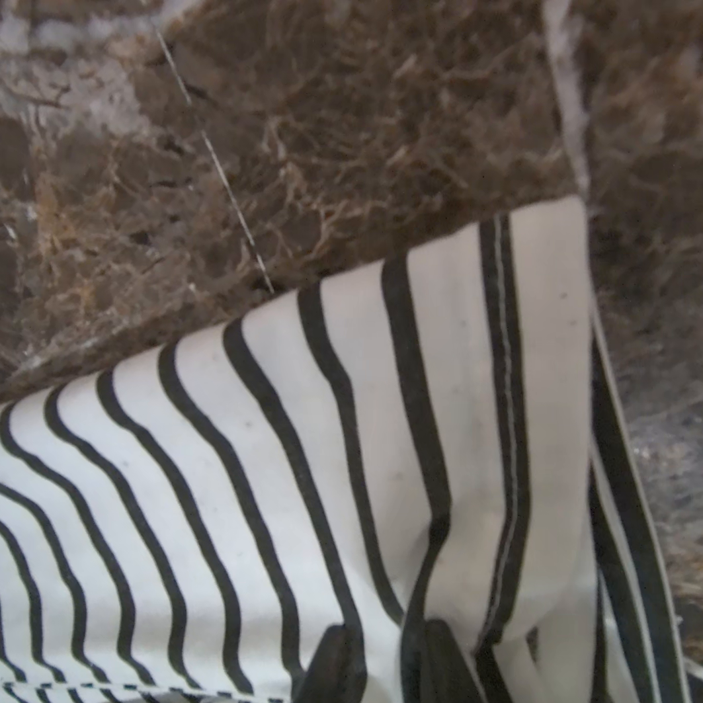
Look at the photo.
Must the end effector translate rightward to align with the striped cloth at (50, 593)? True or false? false
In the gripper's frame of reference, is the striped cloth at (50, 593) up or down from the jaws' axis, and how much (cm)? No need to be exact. Down: 3 cm.
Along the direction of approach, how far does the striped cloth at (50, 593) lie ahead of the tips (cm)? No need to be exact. Approx. 4 cm.
